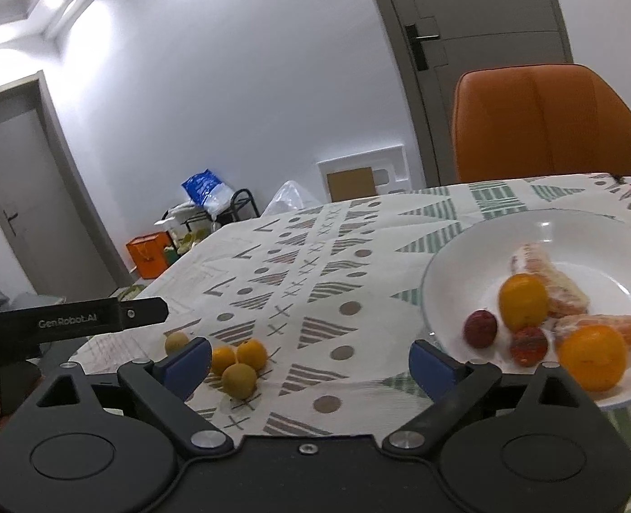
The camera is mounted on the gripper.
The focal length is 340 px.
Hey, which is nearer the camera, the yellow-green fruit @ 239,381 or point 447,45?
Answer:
the yellow-green fruit @ 239,381
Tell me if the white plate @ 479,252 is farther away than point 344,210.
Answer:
nope
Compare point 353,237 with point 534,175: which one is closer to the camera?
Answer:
point 353,237
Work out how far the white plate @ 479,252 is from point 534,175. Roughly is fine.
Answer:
0.49 m
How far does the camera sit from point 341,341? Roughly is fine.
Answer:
0.25 m
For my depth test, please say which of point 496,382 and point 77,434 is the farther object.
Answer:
point 496,382
